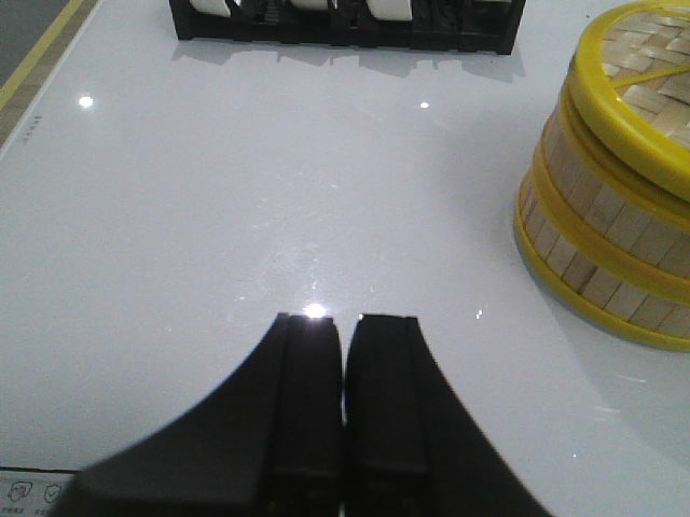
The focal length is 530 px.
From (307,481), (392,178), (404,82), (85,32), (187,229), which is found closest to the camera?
(307,481)

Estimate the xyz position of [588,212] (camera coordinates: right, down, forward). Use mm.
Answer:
(162, -15, 357)

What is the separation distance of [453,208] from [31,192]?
37.5 centimetres

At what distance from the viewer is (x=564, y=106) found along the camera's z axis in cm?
36.7

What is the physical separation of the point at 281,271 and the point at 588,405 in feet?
0.79

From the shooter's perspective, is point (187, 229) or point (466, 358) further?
point (187, 229)

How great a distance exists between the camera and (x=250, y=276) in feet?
1.38

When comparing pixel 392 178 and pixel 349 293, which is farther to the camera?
pixel 392 178

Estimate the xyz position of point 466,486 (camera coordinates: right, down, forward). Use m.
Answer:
(0.015, 0.032, 0.068)

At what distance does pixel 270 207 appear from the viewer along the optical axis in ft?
1.54

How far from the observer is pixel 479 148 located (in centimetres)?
52.7

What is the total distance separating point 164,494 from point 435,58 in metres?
0.63

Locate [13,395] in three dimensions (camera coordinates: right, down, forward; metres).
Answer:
(-0.219, 0.106, 0.351)

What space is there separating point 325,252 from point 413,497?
14.47 inches

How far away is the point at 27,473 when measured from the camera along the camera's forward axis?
0.32 meters

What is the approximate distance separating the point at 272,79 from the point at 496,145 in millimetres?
256

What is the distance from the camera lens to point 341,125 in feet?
1.79

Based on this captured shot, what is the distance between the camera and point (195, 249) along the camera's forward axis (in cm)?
43.6

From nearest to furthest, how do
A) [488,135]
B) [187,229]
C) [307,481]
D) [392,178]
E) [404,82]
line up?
[307,481] → [187,229] → [392,178] → [488,135] → [404,82]

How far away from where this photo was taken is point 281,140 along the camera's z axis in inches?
20.76

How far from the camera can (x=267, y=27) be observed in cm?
62.7

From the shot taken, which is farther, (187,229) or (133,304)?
(187,229)

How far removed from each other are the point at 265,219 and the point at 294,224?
2.6cm
